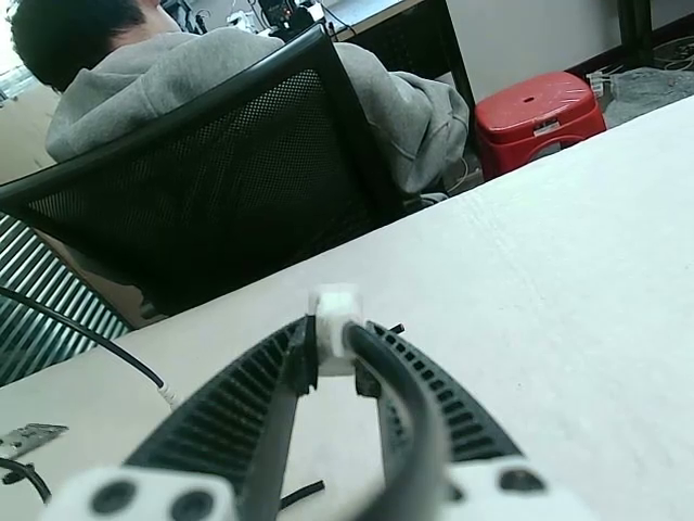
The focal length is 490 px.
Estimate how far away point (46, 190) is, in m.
0.513
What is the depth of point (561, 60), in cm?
143.5
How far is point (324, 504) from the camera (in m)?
0.288
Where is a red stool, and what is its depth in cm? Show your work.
Location: (542, 114)
Edges: (477, 142), (593, 93)
Span in pixels = √((593 - 477)² + (142 - 93)²) = 126 px
True span ≈ 22.8 cm
Distance = focal length · true span / span in pixels = 490 · 22.8 / 126 = 88.7 cm
